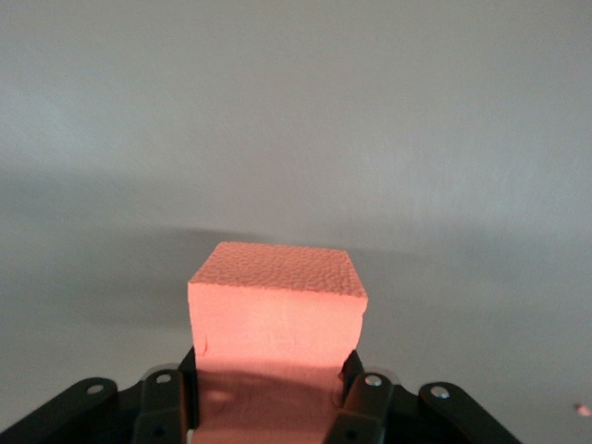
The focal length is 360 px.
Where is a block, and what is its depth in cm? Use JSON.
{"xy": [276, 310], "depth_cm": 13.1}
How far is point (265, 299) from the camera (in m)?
0.129
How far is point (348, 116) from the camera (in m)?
0.253
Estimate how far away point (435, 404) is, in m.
0.103
